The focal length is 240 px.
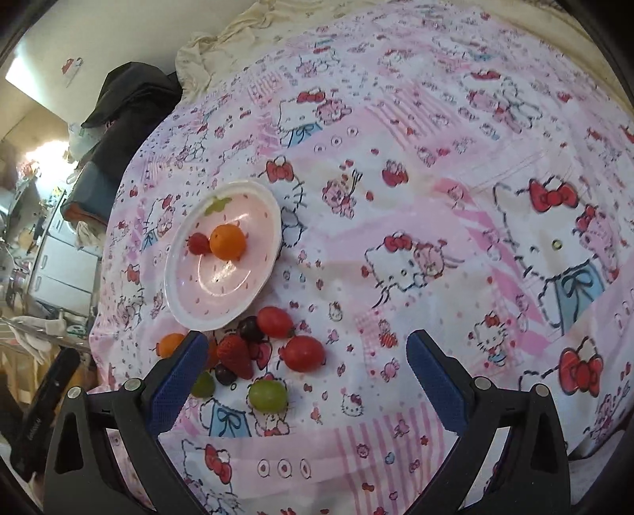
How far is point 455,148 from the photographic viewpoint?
18.4 centimetres

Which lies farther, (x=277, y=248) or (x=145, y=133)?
(x=145, y=133)

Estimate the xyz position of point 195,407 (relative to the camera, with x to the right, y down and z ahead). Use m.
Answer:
(-0.123, 0.158, 0.214)

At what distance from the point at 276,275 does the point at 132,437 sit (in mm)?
215

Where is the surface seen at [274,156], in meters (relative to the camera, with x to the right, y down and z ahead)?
(-0.043, -0.139, 0.294)

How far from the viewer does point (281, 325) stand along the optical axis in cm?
21.2

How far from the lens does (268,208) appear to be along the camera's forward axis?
0.918 ft

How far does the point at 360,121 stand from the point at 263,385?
29.8 centimetres

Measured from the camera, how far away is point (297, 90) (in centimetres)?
34.7

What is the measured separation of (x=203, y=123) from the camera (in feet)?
1.61

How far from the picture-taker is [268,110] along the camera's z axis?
1.214 feet

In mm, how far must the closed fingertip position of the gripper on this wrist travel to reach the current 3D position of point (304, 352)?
62

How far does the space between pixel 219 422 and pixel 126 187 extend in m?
0.57

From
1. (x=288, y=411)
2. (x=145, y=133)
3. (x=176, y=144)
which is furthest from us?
(x=145, y=133)

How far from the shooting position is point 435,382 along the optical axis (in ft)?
0.25

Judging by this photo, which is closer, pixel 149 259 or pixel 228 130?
pixel 149 259

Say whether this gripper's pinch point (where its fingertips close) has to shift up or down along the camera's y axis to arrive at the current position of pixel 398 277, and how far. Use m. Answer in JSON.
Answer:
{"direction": "up", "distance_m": 0.025}

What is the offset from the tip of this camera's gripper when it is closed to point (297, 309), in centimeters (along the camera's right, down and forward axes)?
(-1.0, 0.7, 9.8)

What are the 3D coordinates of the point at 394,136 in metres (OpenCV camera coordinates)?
(0.092, -0.135, 0.223)

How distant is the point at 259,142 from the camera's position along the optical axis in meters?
0.33

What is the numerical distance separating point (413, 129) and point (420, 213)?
101 millimetres

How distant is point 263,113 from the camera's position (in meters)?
0.38

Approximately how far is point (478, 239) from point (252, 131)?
37.2cm

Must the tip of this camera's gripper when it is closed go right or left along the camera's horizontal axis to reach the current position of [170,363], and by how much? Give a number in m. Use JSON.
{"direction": "left", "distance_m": 0.054}

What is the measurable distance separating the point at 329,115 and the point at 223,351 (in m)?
0.31

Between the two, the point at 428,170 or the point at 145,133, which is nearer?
the point at 428,170

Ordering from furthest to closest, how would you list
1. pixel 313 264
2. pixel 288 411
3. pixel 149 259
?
1. pixel 149 259
2. pixel 313 264
3. pixel 288 411
